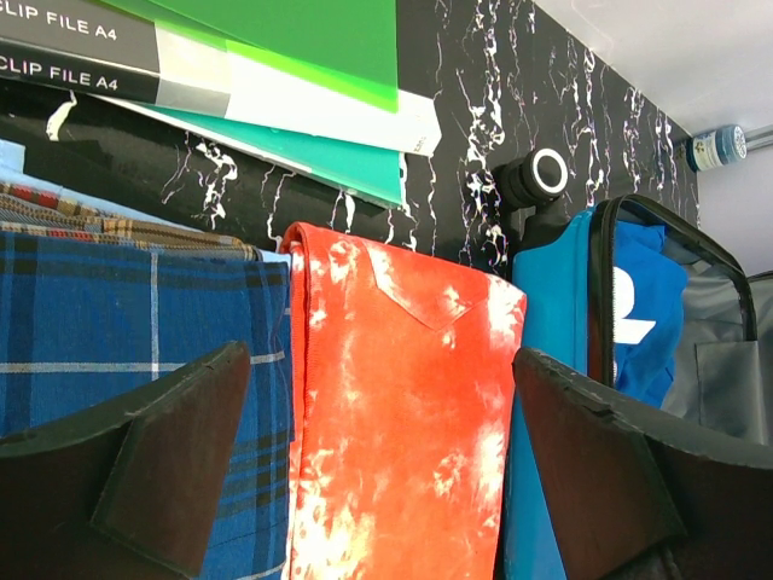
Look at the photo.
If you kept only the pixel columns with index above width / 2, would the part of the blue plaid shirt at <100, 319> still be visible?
no
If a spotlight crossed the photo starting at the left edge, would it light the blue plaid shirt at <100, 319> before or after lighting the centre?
before
